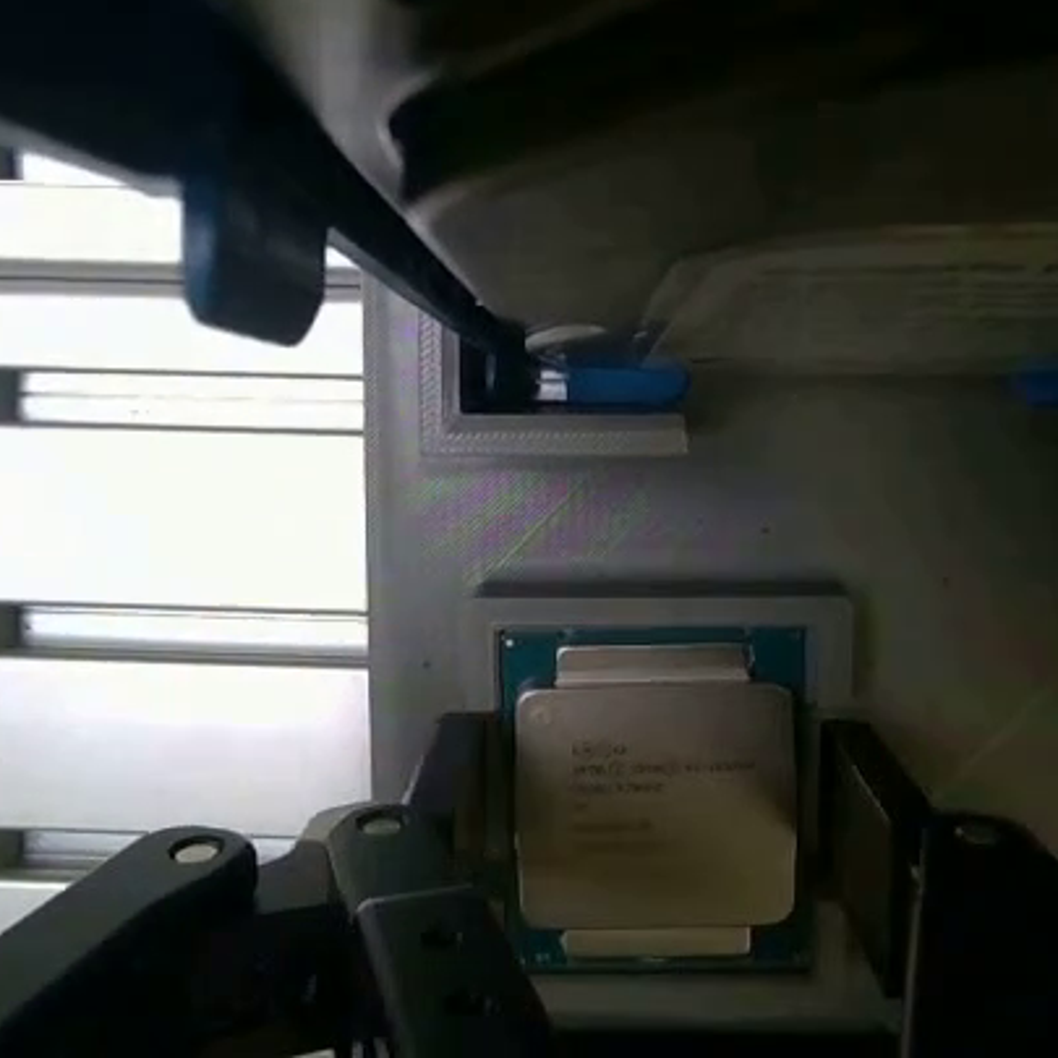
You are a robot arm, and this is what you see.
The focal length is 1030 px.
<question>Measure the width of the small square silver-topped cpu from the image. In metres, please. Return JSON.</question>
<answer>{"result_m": 0.041}</answer>
